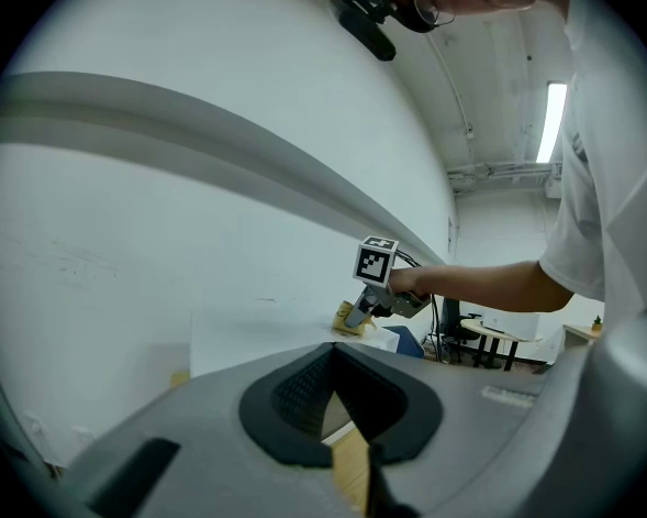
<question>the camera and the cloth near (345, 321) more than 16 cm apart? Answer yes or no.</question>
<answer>Yes</answer>
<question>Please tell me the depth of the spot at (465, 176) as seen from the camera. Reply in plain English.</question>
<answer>Its depth is about 254.1 cm.</answer>
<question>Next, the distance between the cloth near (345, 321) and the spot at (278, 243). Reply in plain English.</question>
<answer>Straight line: 40.4 cm.</answer>
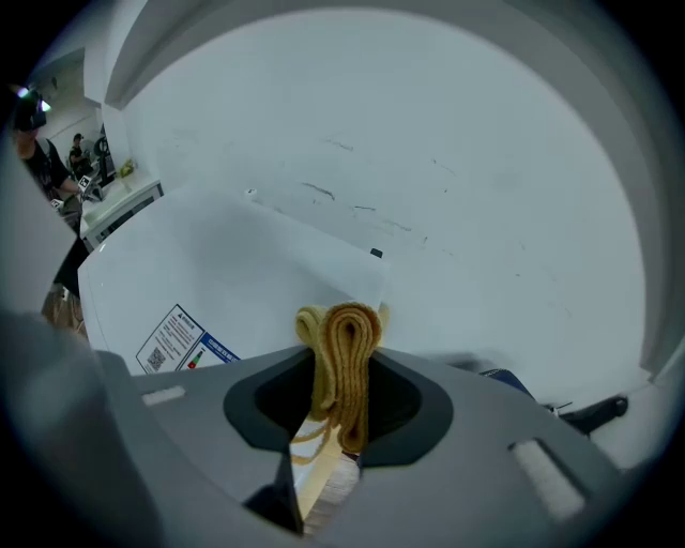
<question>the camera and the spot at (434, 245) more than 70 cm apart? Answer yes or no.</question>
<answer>No</answer>
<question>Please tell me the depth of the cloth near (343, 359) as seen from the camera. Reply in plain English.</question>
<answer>Its depth is about 8.3 cm.</answer>
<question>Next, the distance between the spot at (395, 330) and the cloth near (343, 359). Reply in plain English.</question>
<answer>Straight line: 52.0 cm.</answer>
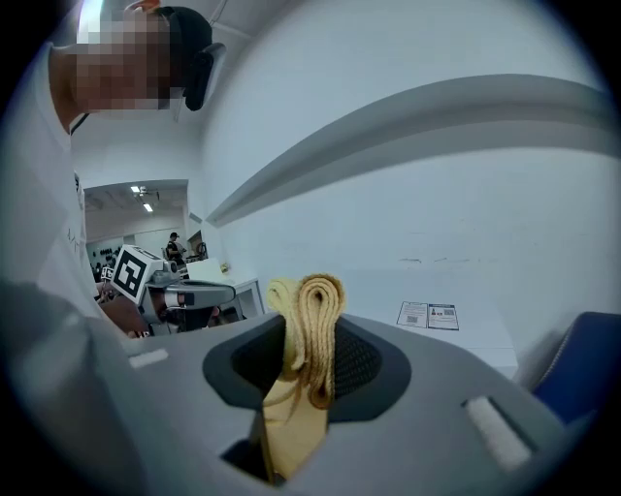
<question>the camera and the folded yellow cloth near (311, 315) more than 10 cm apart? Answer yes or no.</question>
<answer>No</answer>
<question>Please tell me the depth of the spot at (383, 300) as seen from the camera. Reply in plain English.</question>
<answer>Its depth is about 55.9 cm.</answer>
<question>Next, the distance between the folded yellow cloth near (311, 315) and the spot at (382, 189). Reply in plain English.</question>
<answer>Straight line: 56.1 cm.</answer>
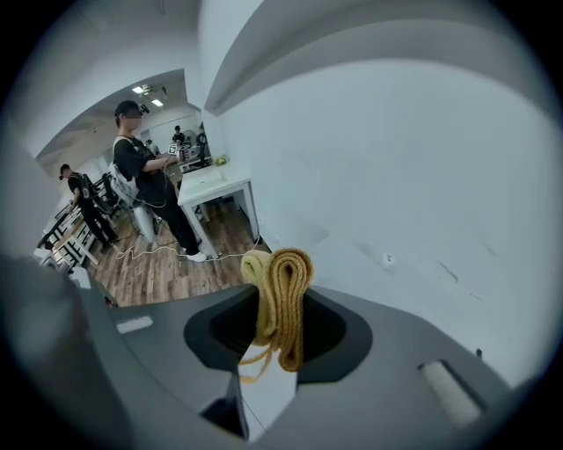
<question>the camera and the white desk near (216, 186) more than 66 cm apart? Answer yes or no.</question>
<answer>Yes</answer>
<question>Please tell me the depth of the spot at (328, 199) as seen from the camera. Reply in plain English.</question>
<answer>Its depth is about 42.5 cm.</answer>
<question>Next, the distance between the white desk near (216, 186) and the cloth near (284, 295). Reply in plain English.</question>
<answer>Straight line: 114.1 cm.</answer>
